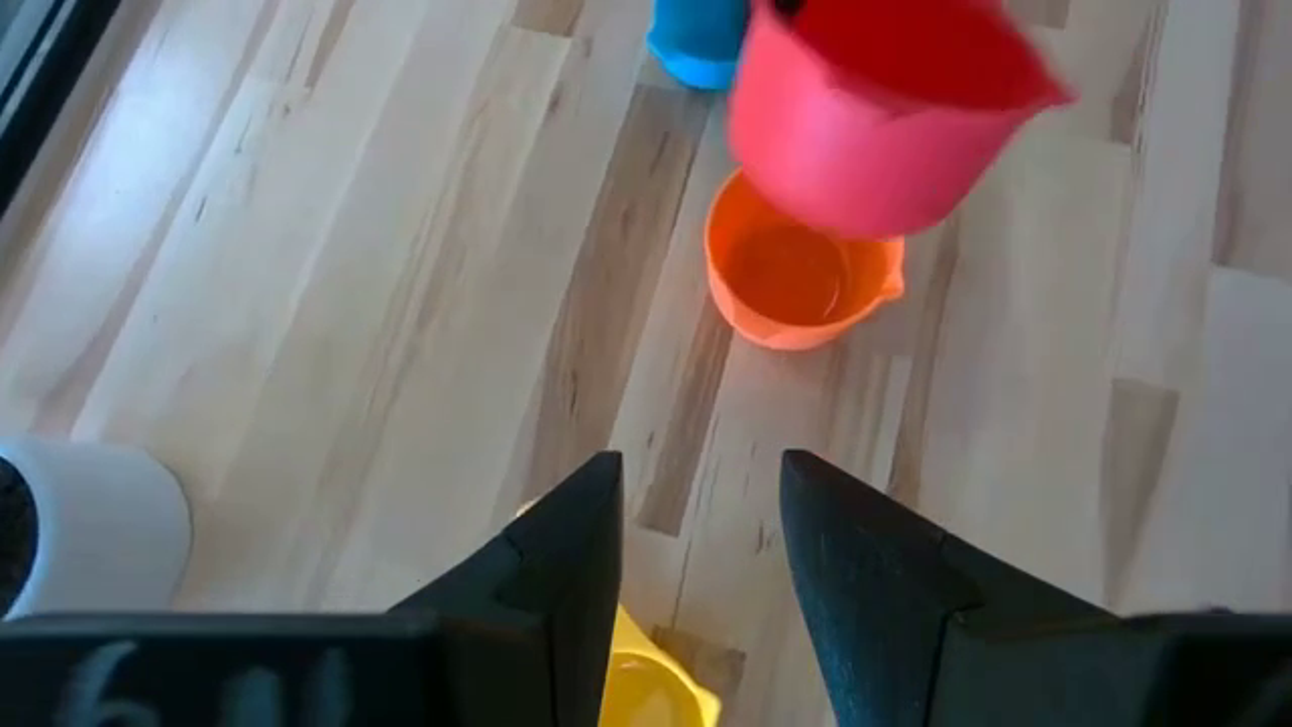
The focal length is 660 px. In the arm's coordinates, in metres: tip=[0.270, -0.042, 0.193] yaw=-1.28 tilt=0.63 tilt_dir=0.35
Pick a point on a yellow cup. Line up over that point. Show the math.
Yellow cup: at (657, 697)
Going straight down, the gripper lands at: (692, 533)
Offset right in the picture ~ -0.017 m
Offset up in the picture ~ -0.070 m
Picture right, in the arm's axes = (cos(yaw), sin(yaw)) = (cos(-1.28), sin(-1.28)) = (0.287, -0.958)
Picture up, in the arm's axes = (-sin(yaw), cos(yaw)) = (0.958, 0.287)
Move = offset right * picture right + offset up * picture up = -0.017 * (0.287, -0.958) + (-0.070) * (0.958, 0.287) = (-0.072, -0.004) m
New position = tip + move = (0.270, -0.042) + (-0.072, -0.004) = (0.198, -0.046) m
Length of the move = sqrt((-0.072)**2 + (-0.004)**2) = 0.072 m
Already lined up (within 0.02 m)? 0.072 >= 0.02, so no
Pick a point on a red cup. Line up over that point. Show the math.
Red cup: at (850, 89)
Going straight down, the gripper lands at: (692, 533)
Offset right in the picture ~ 0.035 m
Offset up in the picture ~ 0.090 m
Picture right, in the arm's axes = (cos(yaw), sin(yaw)) = (cos(-1.28), sin(-1.28)) = (0.287, -0.958)
Picture up, in the arm's axes = (-sin(yaw), cos(yaw)) = (0.958, 0.287)
Move = offset right * picture right + offset up * picture up = 0.035 * (0.287, -0.958) + 0.090 * (0.958, 0.287) = (0.096, -0.008) m
New position = tip + move = (0.270, -0.042) + (0.096, -0.008) = (0.366, -0.050) m
Length of the move = sqrt(0.096**2 + (-0.008)**2) = 0.096 m
Already lined up (within 0.02 m)? 0.096 >= 0.02, so no
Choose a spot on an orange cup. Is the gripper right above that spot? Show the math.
Orange cup: at (800, 281)
Going straight down, the gripper lands at: (692, 533)
Offset right in the picture ~ 0.057 m
Offset up in the picture ~ 0.124 m
Picture right, in the arm's axes = (cos(yaw), sin(yaw)) = (cos(-1.28), sin(-1.28)) = (0.287, -0.958)
Picture up, in the arm's axes = (-sin(yaw), cos(yaw)) = (0.958, 0.287)
Move = offset right * picture right + offset up * picture up = 0.057 * (0.287, -0.958) + 0.124 * (0.958, 0.287) = (0.135, -0.019) m
New position = tip + move = (0.270, -0.042) + (0.135, -0.019) = (0.405, -0.061) m
Length of the move = sqrt(0.135**2 + (-0.019)**2) = 0.136 m
Lined up (within 0.02 m)? 0.136 >= 0.02, so no
